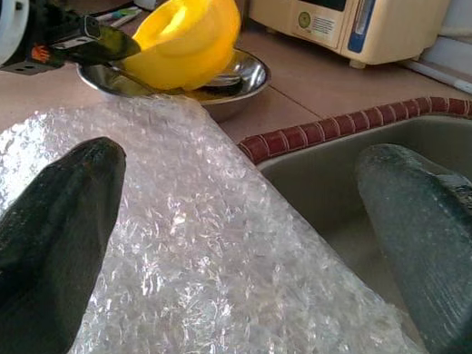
1. How wide is the yellow bowl at (187, 39), so I know how far to open the claw? Answer in cm. Reply in plain English.
It's about 9.4cm across.
2. What's the range from the camera to the yellow bowl at (187, 39)? Answer in cm. Reply in plain English.
Its depth is about 24.9cm.
